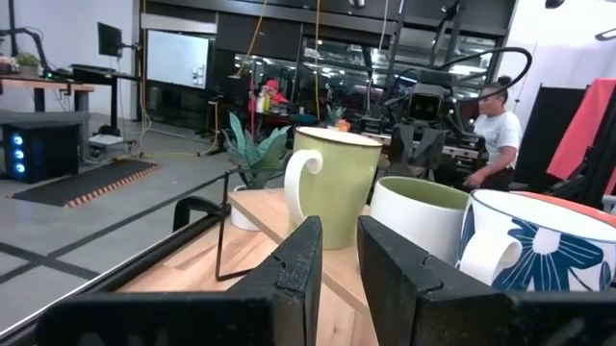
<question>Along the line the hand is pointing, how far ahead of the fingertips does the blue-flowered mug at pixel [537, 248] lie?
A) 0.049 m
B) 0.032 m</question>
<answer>A</answer>
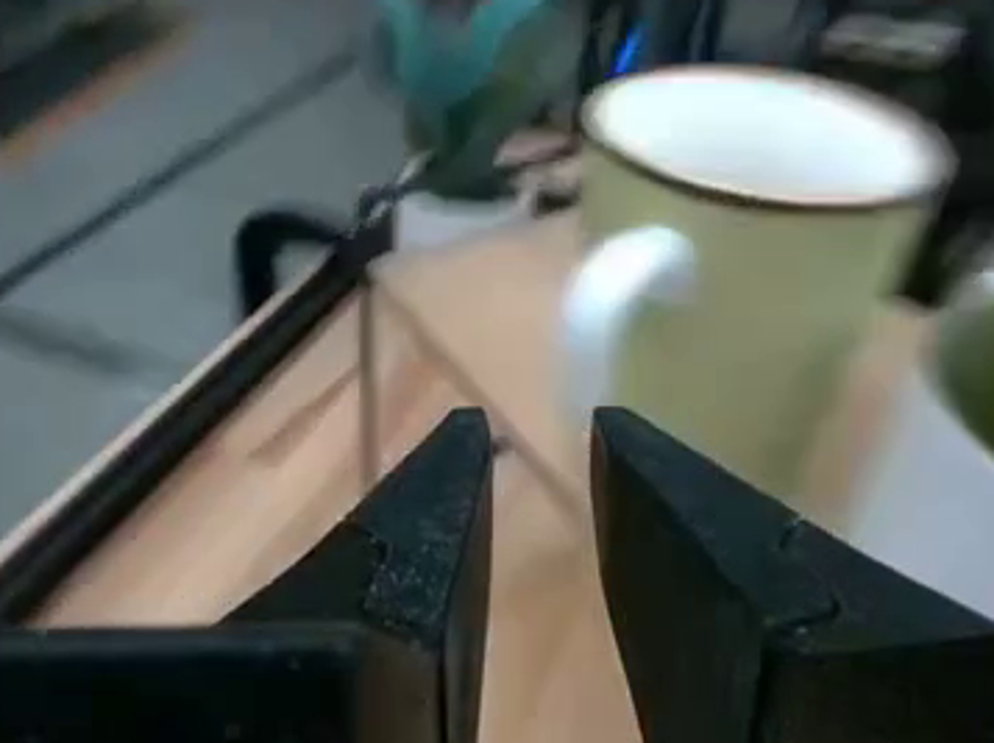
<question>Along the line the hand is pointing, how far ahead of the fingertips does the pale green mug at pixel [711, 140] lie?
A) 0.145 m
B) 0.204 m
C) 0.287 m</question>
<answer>A</answer>
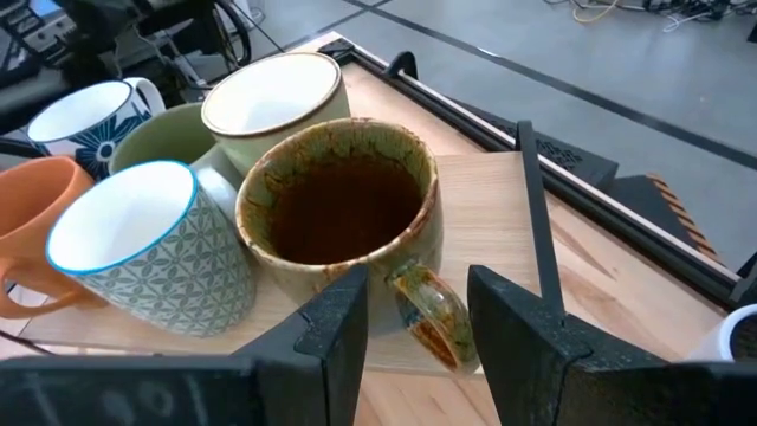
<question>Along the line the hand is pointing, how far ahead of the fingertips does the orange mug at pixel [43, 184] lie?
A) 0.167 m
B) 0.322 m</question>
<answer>A</answer>
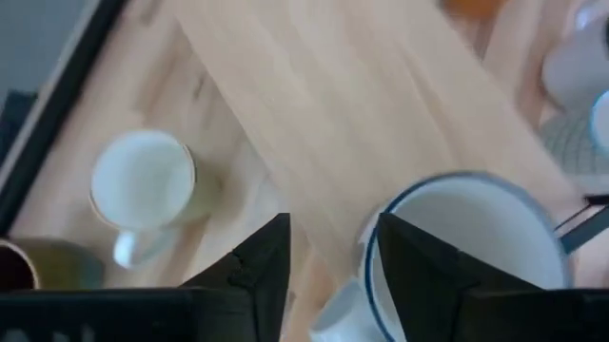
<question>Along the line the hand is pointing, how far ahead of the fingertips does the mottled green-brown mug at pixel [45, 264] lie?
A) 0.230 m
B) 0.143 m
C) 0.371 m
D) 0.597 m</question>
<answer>B</answer>
